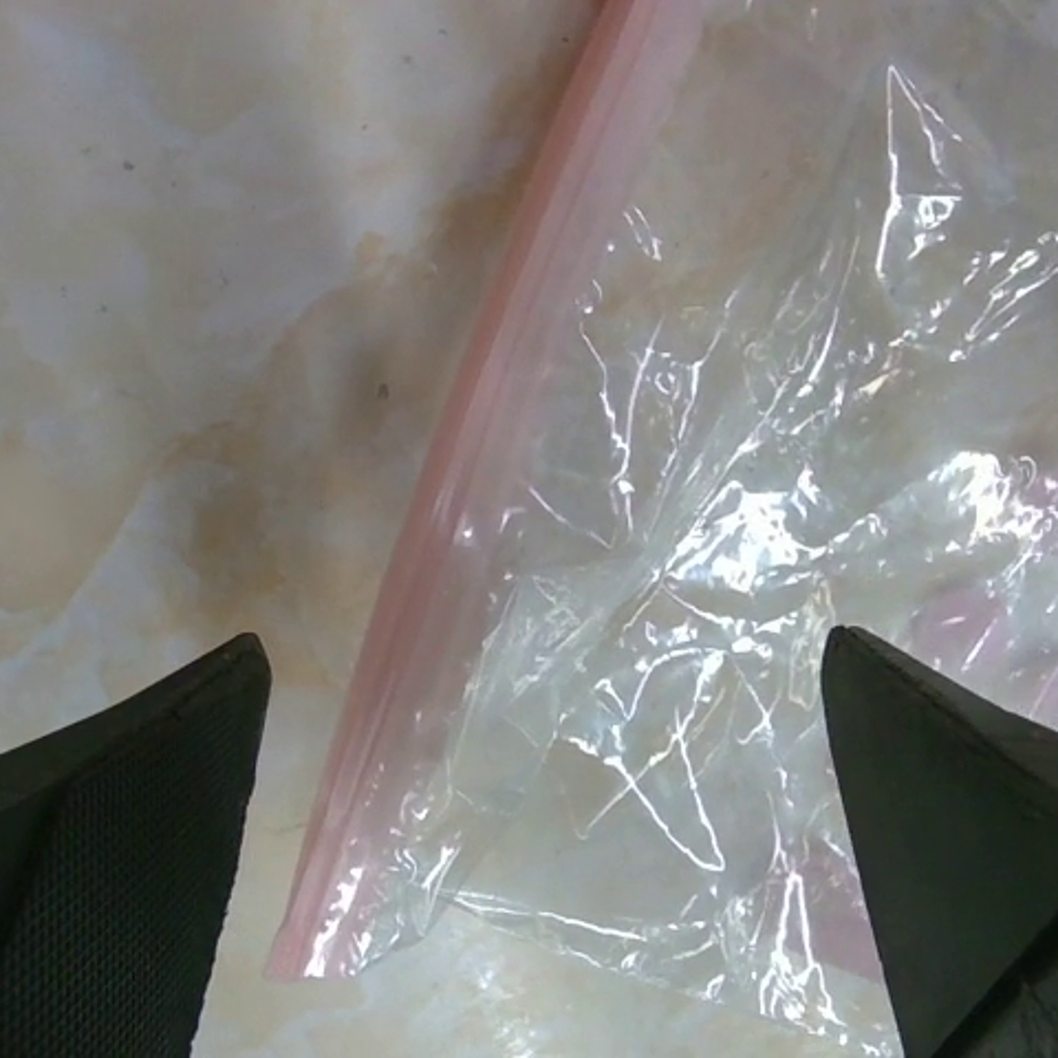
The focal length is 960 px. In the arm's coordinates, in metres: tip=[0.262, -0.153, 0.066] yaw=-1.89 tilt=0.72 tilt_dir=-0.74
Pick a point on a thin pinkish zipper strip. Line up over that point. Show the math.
Thin pinkish zipper strip: at (483, 441)
Where the gripper would land: (465, 570)
Offset right in the image ≈ 0.004 m
Offset up in the image ≈ 0.027 m
Image right, in the arm's axes = (cos(yaw), sin(yaw)) = (cos(-1.89), sin(-1.89)) = (-0.314, -0.949)
Image up, in the arm's axes = (-sin(yaw), cos(yaw)) = (0.949, -0.314)
Move = offset right × image right + offset up × image up = 0.004 × (-0.314, -0.949) + 0.027 × (0.949, -0.314) = (0.024, -0.012) m
Goal = tip + move = (0.262, -0.153) + (0.024, -0.012) = (0.286, -0.165) m
Length of the move = √(0.024² + (-0.012)²) = 0.027 m
Lined up already (within 0.02 m)? 0.027 ≥ 0.02, so no
